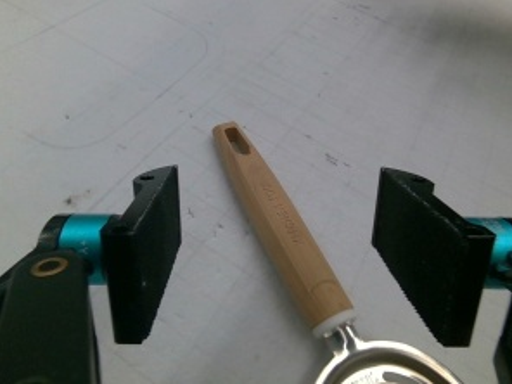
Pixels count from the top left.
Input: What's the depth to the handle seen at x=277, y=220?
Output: 17.5 centimetres.
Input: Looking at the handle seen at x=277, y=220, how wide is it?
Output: 2.3 centimetres.
